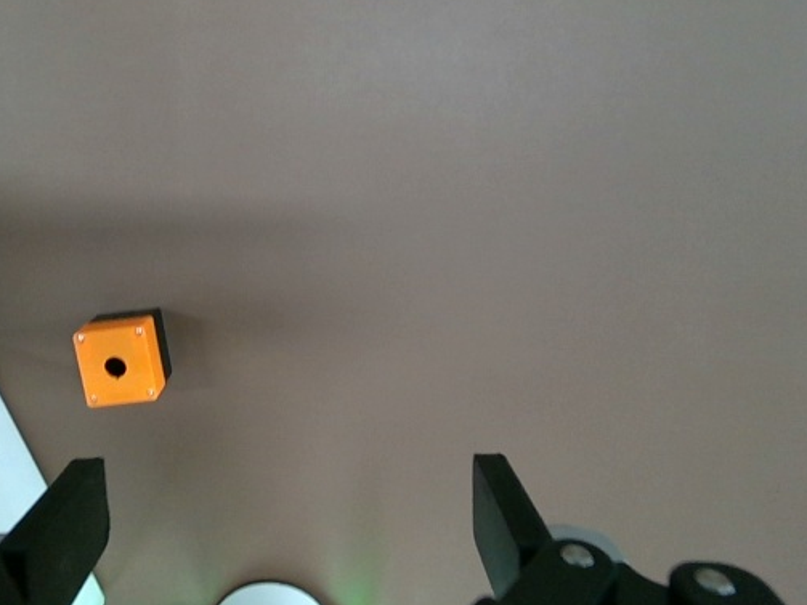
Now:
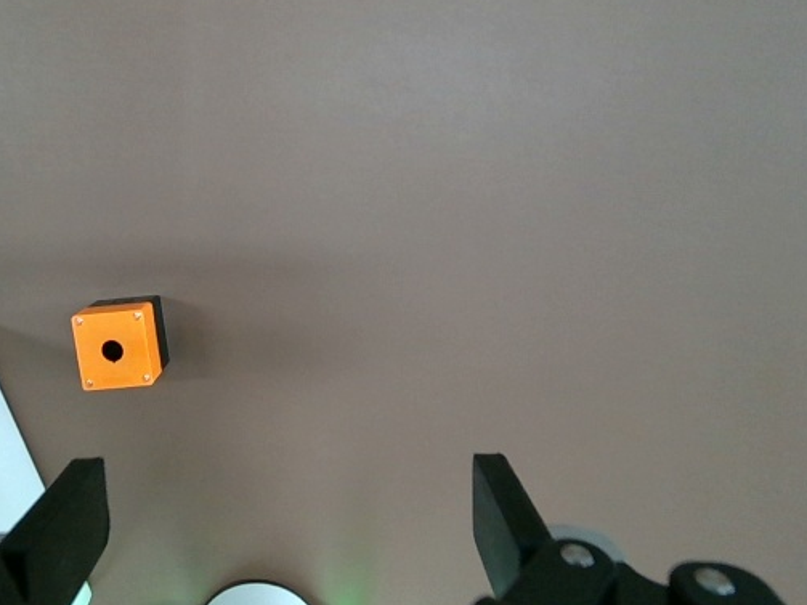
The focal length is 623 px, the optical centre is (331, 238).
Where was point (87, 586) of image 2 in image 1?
[97, 589]
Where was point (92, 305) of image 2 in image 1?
[93, 321]
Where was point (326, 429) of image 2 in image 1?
[330, 433]
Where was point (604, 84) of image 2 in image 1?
[600, 83]
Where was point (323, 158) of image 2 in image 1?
[319, 165]
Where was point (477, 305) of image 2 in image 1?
[477, 307]
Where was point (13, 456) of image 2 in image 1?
[21, 470]
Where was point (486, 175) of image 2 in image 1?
[484, 178]
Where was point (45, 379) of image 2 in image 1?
[50, 393]
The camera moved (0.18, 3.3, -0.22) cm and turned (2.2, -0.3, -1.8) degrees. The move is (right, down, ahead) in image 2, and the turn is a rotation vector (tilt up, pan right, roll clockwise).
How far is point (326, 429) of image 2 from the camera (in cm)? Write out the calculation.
Match in image 1: (330, 433)
Lens distortion: small
With the camera's turn undone = (330, 433) rotated by (-2.2, 0.3, 1.8) degrees = (327, 460)
Parallax in y = 460 - 429 = 31 px
Pixels from centre = 460 - 238 = 222 px
Depth = (focal length · move down - pixels from centre · move ahead) / parallax = (623 · 3.3 - 222 · (-0.22)) / 31 = (2055.9 - (-48.84)) / 31 = 2104.74 / 31 = 67.9 cm
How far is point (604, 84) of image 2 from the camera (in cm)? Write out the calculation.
Match in image 1: (600, 83)
Lens distortion: small
With the camera's turn undone = (600, 83) rotated by (-2.2, 0.3, 1.8) degrees = (606, 116)
Parallax in y = 116 - 84 = 32 px
Pixels from centre = 116 - 238 = -122 px
Depth = (focal length · move down - pixels from centre · move ahead) / parallax = (623 · 3.3 - (-122) · (-0.22)) / 32 = (2055.9 - 26.84) / 32 = 2029.06 / 32 = 63.4 cm
